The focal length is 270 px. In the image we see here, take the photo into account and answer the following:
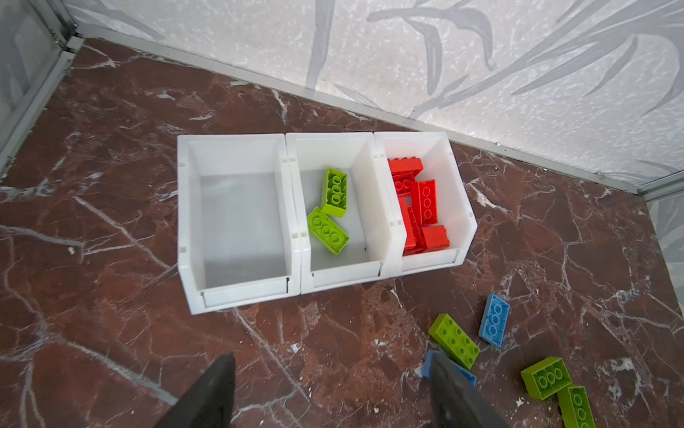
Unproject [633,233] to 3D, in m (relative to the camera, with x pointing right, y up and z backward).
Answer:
(0.601, -0.038, -0.587)

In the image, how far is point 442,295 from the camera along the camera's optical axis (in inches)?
16.43

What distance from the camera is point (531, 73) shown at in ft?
1.460

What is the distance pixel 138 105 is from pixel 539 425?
0.710 metres

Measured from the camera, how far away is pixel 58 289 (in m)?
0.286

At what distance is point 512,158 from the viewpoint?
1.840 feet

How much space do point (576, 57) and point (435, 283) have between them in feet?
1.236

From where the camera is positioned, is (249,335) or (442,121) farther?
(442,121)

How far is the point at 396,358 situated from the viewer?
0.368 metres

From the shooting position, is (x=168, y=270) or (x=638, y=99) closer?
(x=168, y=270)

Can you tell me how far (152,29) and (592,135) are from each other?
809mm

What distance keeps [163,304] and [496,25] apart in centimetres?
54.9

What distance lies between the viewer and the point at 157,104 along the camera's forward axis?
1.267 feet

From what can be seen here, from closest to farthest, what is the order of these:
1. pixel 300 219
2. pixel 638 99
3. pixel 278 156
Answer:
pixel 300 219
pixel 278 156
pixel 638 99

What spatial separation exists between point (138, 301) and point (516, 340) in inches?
20.64

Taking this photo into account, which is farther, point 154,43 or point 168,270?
point 154,43

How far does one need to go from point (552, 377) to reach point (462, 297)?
155 millimetres

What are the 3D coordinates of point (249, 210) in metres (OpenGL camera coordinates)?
(-0.128, 0.004, -0.371)

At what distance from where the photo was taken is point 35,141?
32.6cm

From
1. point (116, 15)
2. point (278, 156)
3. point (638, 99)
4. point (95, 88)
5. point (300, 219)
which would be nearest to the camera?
point (300, 219)

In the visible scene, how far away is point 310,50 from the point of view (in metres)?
0.436

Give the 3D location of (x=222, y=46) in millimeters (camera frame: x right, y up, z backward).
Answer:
(-196, 255, -438)

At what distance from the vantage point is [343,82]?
1.581 ft
